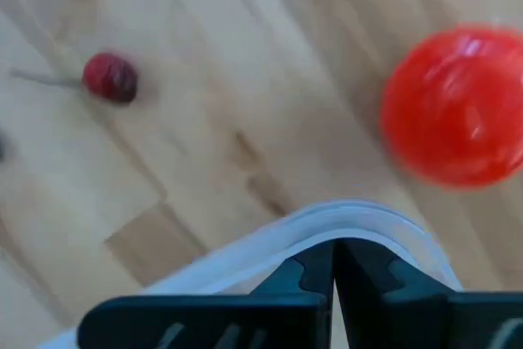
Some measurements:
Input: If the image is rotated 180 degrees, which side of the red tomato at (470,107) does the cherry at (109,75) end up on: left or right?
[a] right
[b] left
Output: [a] right
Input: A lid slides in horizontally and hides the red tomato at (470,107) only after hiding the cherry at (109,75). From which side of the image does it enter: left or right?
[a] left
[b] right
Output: [a] left
